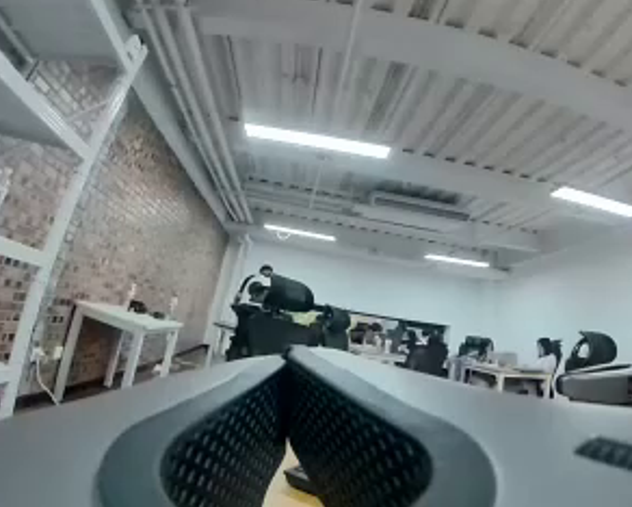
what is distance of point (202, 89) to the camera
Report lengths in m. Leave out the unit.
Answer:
2.175
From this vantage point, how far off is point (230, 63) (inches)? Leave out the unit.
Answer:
94.7
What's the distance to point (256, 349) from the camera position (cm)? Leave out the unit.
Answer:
136.8
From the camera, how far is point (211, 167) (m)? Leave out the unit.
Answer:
3.522
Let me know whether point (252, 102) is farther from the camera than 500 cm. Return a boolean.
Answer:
False
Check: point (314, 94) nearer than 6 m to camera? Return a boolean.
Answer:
True
